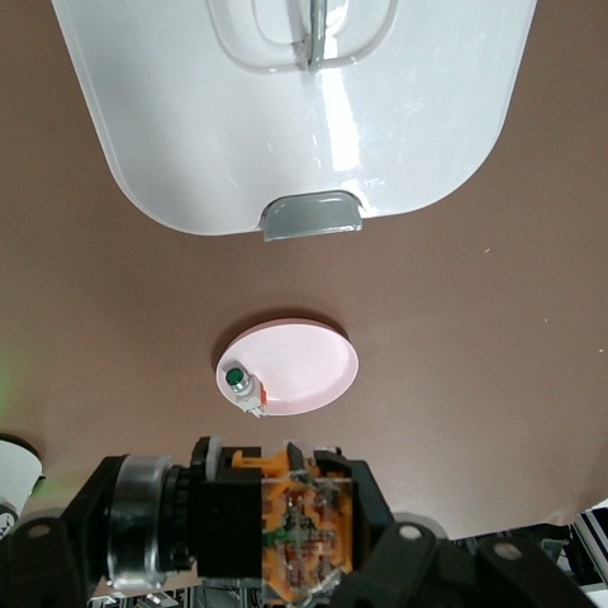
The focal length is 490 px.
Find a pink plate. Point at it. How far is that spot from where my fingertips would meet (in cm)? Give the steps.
Where the fingertips would meet: at (235, 495), depth: about 16.4 cm
Pink plate: at (305, 364), depth: about 63.5 cm
Ahead = object depth - fingertip depth = 63.5 - 16.4 = 47.1 cm
Right of the fingertips: about 6.1 cm
Down from the fingertips: about 0.8 cm
Total distance = sqrt(ahead^2 + right^2 + down^2) = sqrt(47.1^2 + 6.1^2 + 0.8^2) = 47.5 cm
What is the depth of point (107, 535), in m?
0.13
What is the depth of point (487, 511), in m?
1.02
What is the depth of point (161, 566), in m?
0.12
